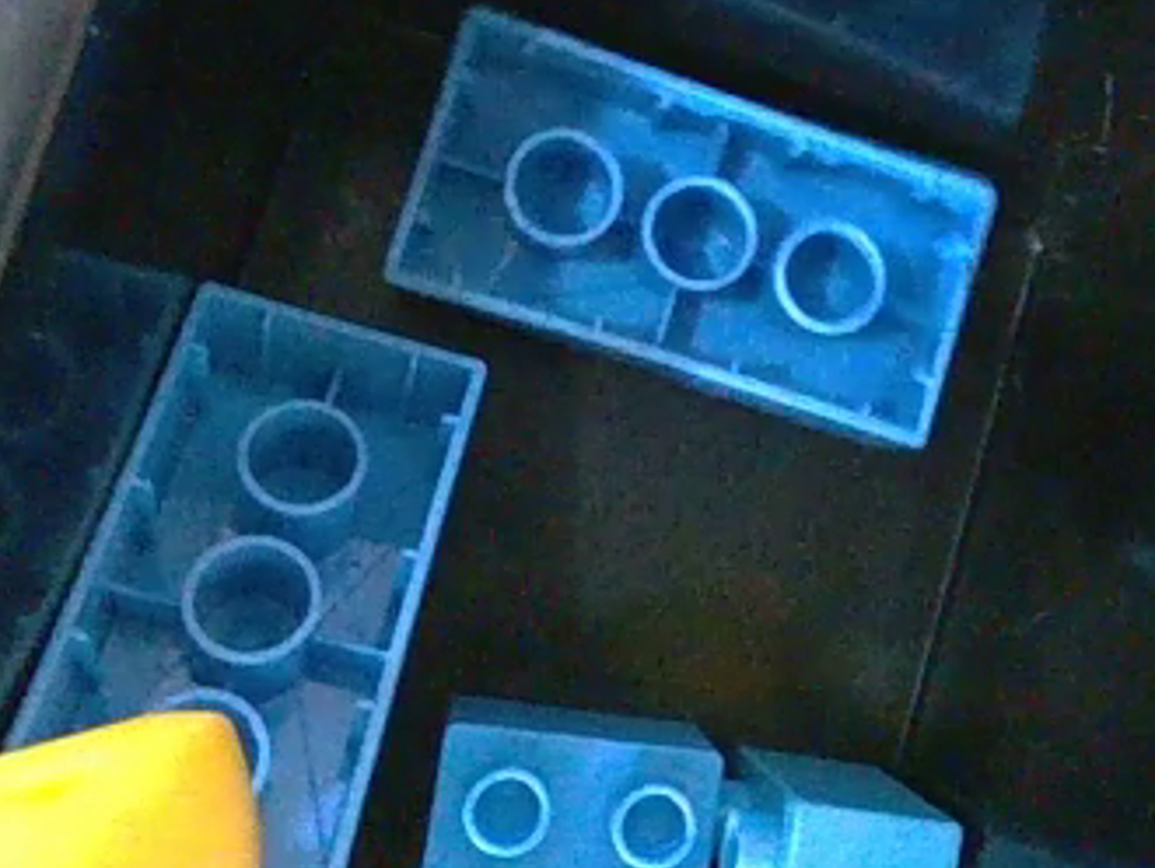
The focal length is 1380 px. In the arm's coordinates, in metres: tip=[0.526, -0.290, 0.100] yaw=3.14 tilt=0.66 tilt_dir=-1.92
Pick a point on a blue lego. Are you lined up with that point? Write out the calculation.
Blue lego: at (603, 201)
Where the gripper would land if lowered straight down: (604, 664)
Gap right in the image ≈ -0.004 m
Gap up in the image ≈ 0.054 m
Image right, in the arm's axes = (cos(yaw), sin(yaw)) = (cos(3.14), sin(3.14)) = (-1.000, 0.002)
Image up, in the arm's axes = (-sin(yaw), cos(yaw)) = (-0.002, -1.000)
Move = gap right × image right + gap up × image up = -0.004 × (-1.000, 0.002) + 0.054 × (-0.002, -1.000) = (0.004, -0.054) m
Target = tip + move = (0.526, -0.290) + (0.004, -0.054) = (0.530, -0.344) m
Distance to move = √(0.004² + (-0.054)²) = 0.054 m
Lined up (within 0.02 m)? 0.054 ≥ 0.02, so no
